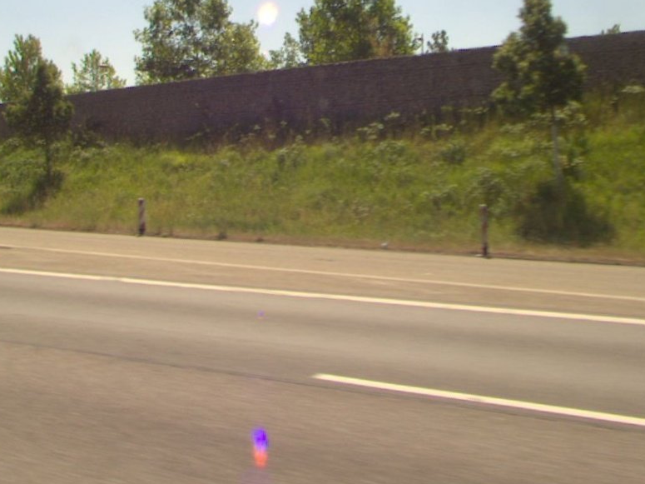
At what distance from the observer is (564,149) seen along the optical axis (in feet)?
76.1

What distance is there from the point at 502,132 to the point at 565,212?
199 inches

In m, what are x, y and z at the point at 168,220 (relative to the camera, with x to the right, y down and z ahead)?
(-5.01, -0.66, 26.23)

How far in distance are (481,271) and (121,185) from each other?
21010 mm

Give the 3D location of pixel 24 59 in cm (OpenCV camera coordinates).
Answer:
(-1688, -986, 4445)

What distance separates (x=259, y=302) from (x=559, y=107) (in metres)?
13.9

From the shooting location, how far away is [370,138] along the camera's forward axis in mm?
27811

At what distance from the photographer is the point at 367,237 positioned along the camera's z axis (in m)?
21.0

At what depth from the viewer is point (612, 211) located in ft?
68.1

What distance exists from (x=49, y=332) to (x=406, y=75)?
22.2m

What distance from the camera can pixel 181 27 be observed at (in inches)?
1700

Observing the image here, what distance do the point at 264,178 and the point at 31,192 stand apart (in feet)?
41.1

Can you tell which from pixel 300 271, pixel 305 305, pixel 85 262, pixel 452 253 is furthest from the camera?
pixel 452 253

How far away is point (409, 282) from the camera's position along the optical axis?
1260 cm

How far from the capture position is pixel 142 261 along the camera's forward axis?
15315 millimetres

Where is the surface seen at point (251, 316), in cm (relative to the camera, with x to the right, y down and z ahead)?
(-81, 80, 920)

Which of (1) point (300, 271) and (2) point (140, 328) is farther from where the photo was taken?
(1) point (300, 271)

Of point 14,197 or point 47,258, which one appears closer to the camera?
point 47,258

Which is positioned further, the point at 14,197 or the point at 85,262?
the point at 14,197

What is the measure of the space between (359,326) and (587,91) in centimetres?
1900

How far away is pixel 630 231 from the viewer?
19.9 metres

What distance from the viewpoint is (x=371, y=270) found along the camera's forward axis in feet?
47.0

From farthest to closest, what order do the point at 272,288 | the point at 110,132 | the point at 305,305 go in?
the point at 110,132 > the point at 272,288 > the point at 305,305
